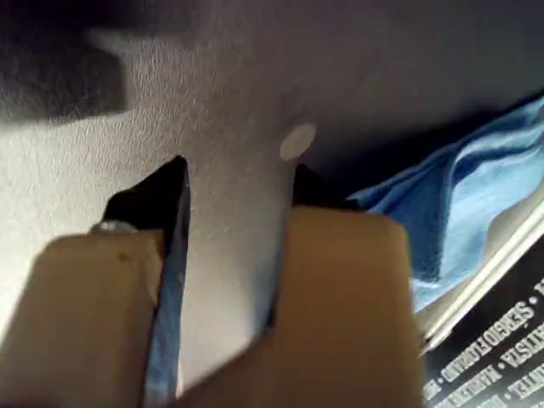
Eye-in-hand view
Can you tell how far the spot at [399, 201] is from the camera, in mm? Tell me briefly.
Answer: The range from the camera to the spot at [399, 201] is 165 mm.
